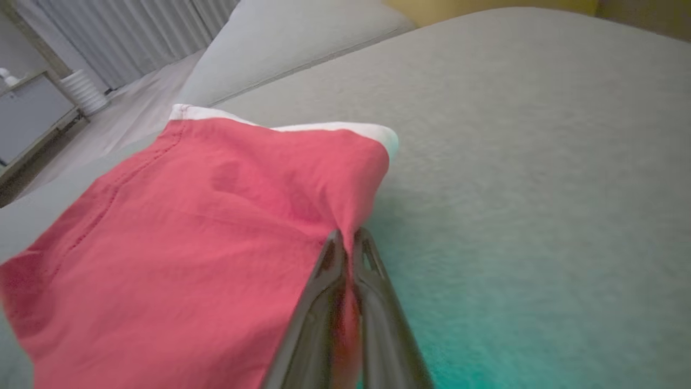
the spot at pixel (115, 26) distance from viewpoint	107 inches.
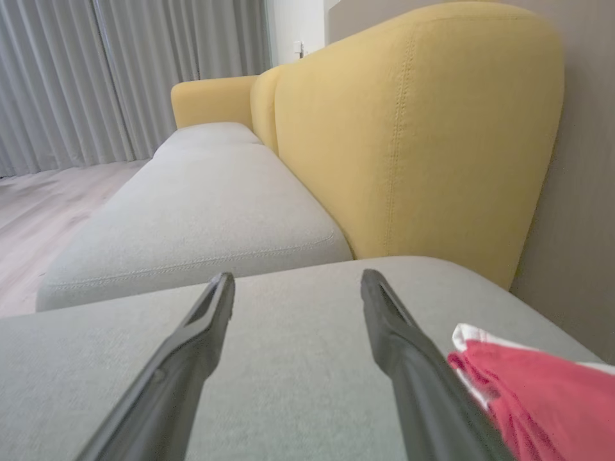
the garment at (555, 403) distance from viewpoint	6 inches.
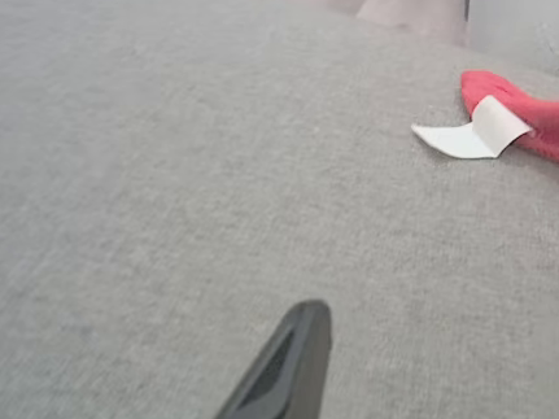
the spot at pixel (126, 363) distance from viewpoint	7 inches.
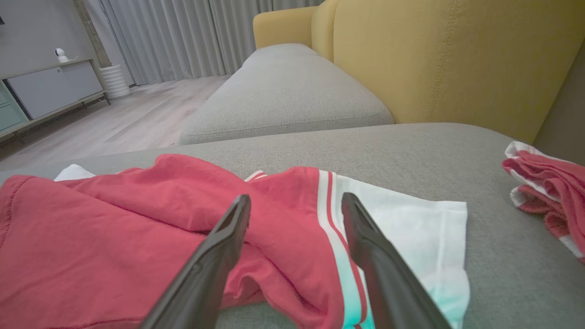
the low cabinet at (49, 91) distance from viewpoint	74 inches.
